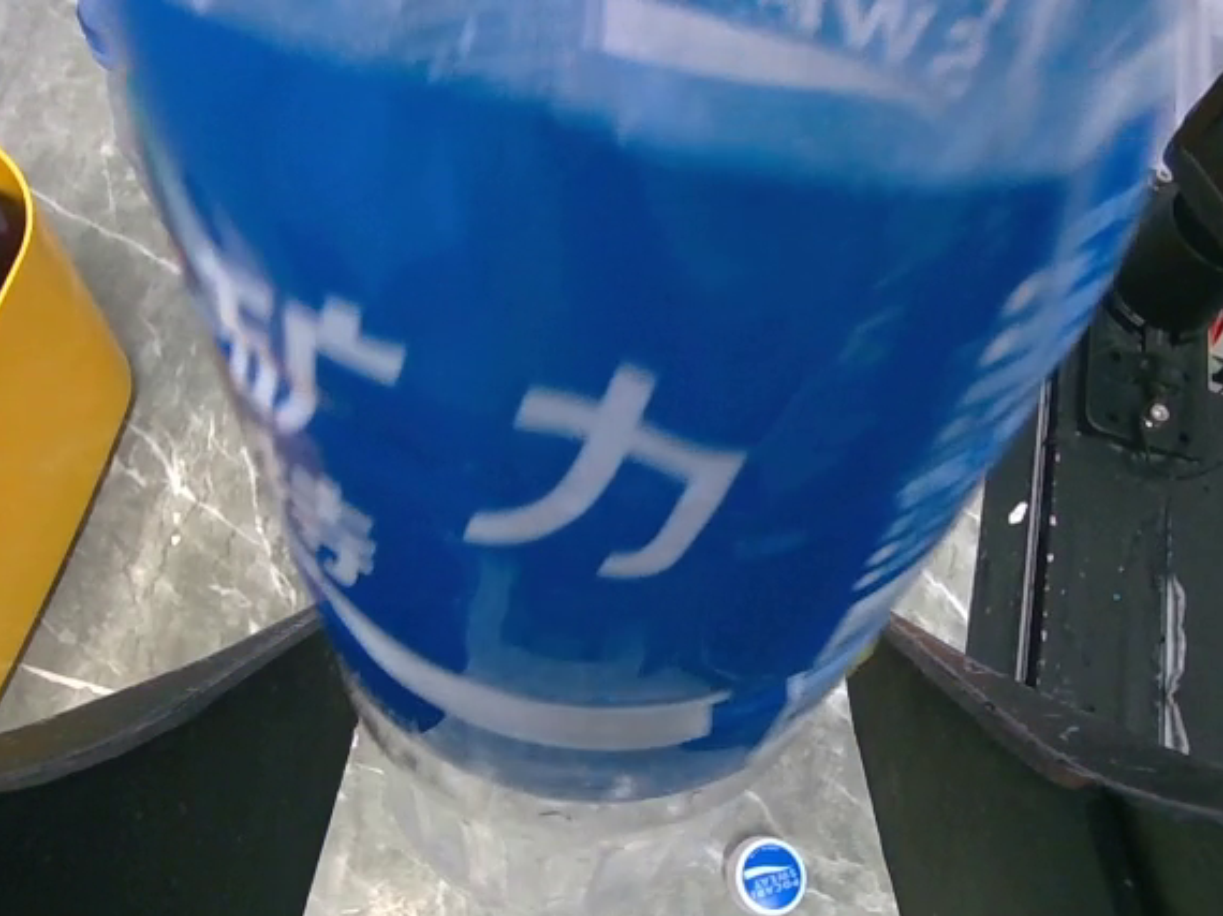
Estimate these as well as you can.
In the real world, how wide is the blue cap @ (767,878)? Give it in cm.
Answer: about 3.0 centimeters
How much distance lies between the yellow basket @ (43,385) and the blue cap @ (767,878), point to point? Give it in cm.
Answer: about 33.5 centimeters
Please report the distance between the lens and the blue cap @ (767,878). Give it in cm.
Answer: about 33.4 centimeters
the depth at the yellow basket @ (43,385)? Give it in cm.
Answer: about 30.9 centimeters
